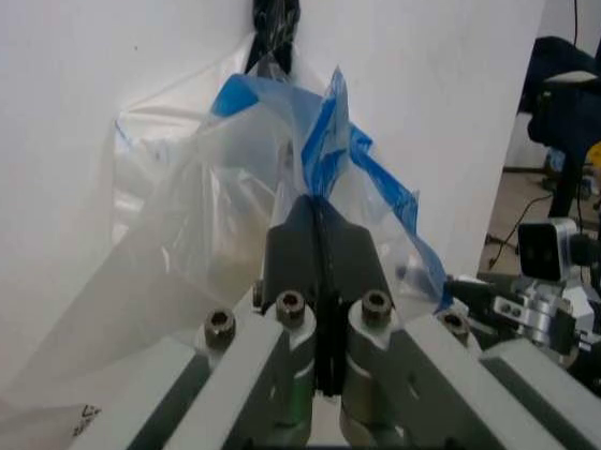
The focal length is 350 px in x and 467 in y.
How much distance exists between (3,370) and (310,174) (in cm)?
32.5

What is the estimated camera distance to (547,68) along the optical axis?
1.017 meters

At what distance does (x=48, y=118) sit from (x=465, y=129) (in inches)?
21.99

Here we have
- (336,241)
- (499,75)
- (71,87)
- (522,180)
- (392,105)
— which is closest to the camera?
(336,241)

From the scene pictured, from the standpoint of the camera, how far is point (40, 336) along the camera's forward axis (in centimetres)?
30.0

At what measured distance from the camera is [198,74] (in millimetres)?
316

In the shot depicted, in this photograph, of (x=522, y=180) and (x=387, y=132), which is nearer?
(x=387, y=132)

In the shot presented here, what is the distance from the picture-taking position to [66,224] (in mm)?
289

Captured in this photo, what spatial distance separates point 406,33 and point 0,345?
50.2 centimetres

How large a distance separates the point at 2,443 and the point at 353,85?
1.480 ft

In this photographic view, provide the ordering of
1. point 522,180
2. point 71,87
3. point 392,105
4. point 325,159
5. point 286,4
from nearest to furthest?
point 325,159, point 71,87, point 286,4, point 392,105, point 522,180

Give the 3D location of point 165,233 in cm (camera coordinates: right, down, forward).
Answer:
(-12.5, 0.6, 31.6)

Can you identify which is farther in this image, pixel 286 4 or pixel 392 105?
pixel 392 105

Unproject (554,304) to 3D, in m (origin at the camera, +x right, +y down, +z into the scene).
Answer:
(0.224, 0.053, 0.318)

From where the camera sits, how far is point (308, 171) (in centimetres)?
14.2

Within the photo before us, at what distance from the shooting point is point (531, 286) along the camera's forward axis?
33.5 centimetres

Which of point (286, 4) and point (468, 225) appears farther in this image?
point (468, 225)

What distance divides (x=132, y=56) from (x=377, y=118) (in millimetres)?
298

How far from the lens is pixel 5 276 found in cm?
27.5

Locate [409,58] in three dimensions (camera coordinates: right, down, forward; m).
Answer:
(0.143, -0.165, 0.462)

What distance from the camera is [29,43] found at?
24.7cm

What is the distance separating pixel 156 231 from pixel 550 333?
0.353 m

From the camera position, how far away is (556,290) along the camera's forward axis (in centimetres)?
33.3
